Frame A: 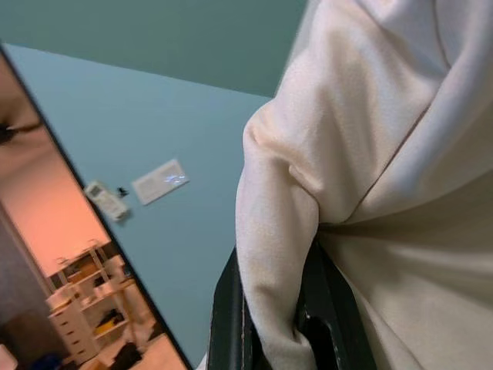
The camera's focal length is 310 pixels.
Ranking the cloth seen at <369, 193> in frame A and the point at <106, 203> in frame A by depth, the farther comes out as the point at <106, 203> in frame A.
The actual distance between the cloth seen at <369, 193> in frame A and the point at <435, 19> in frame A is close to 42 millimeters.
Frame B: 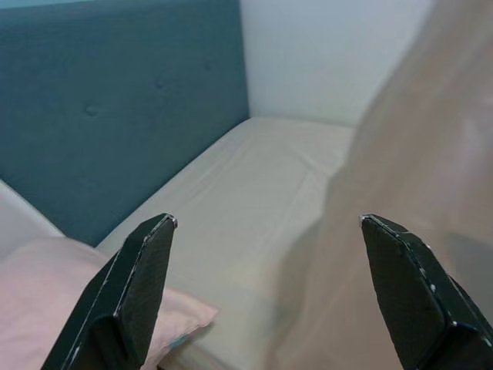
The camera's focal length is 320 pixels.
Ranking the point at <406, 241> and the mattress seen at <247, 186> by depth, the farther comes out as the mattress seen at <247, 186>.
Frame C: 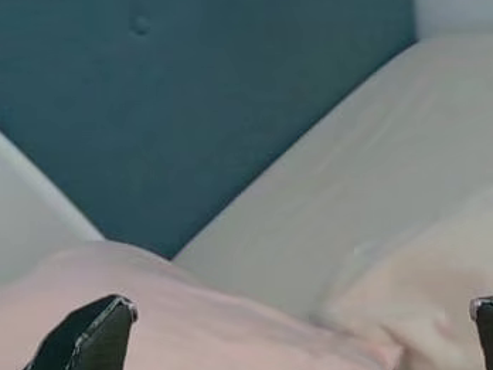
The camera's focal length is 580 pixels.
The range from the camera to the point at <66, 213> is 628 millimeters.
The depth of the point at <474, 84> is 942 millimeters.
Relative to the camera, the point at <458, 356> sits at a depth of 390 millimeters.
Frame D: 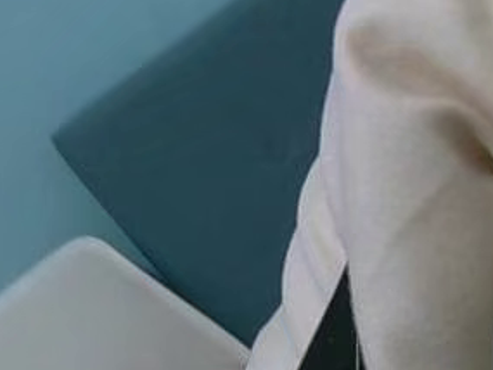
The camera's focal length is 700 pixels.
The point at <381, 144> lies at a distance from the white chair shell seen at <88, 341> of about 896 millimeters.
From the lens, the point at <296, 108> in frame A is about 82 millimeters away.
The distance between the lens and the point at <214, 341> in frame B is 505 millimeters.
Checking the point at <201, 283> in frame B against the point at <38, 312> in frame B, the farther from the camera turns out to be the point at <201, 283> in frame B.
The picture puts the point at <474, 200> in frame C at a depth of 484 millimeters.
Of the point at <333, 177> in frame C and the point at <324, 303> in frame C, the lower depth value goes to the point at <324, 303> in frame C.
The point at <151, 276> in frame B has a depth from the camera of 88 millimeters.
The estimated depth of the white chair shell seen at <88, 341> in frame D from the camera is 919 millimeters.
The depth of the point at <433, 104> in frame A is 68 millimeters.
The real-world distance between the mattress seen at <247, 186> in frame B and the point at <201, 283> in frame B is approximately 319 millimeters.
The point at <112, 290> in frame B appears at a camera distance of 71 millimeters.
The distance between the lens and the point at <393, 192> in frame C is 782 millimeters.
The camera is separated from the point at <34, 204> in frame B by 629 millimeters.
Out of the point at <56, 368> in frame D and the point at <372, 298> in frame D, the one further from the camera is the point at <56, 368> in frame D.
